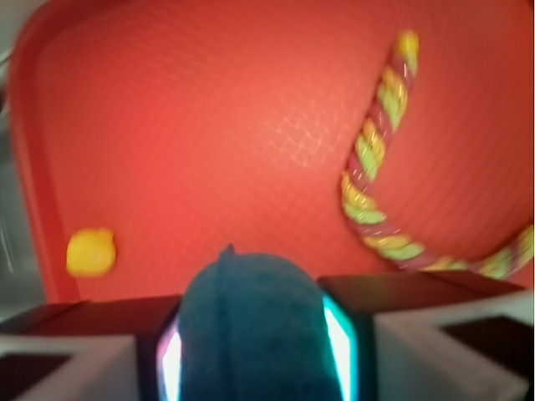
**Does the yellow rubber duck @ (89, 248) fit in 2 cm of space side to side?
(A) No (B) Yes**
A

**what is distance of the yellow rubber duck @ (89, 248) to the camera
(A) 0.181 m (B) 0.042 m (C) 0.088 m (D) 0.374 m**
A

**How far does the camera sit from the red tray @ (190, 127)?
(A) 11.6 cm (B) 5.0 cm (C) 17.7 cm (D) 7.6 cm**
C

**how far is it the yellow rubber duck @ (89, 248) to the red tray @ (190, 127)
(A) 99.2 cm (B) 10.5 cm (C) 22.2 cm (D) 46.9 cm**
B

